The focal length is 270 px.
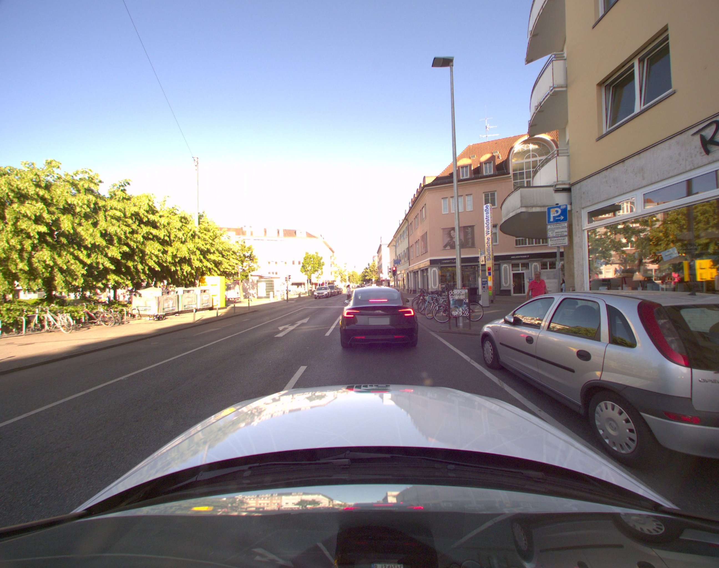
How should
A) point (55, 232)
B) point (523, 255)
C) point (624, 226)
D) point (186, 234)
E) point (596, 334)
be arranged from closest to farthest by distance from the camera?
1. point (596, 334)
2. point (624, 226)
3. point (55, 232)
4. point (186, 234)
5. point (523, 255)

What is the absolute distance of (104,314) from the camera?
38.4ft

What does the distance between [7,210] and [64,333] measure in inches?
183

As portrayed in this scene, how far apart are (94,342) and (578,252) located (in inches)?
612

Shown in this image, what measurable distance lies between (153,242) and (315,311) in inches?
380

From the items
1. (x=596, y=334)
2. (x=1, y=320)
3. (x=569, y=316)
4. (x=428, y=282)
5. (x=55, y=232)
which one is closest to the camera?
(x=596, y=334)

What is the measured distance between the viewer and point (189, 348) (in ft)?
23.4

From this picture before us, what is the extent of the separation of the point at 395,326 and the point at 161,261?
1517 centimetres

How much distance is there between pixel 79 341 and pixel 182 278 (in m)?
10.1

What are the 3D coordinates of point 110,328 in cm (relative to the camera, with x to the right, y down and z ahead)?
(-1071, 191, 1132)

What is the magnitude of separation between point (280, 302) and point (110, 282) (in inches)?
622

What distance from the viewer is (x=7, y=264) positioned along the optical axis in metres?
9.66

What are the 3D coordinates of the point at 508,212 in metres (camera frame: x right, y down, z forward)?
(5.25, -2.52, 9.82)

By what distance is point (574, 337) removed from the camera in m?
2.78

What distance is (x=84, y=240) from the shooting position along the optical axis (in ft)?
37.4

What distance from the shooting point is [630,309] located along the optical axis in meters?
2.32

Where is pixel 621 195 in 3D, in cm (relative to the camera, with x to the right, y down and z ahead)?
(668, -224, 700)

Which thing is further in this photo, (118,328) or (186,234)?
(186,234)

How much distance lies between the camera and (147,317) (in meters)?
14.4

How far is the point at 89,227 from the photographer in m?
11.6

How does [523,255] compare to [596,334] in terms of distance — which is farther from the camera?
[523,255]

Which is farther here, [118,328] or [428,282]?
[428,282]

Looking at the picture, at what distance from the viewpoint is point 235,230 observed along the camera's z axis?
79791 millimetres
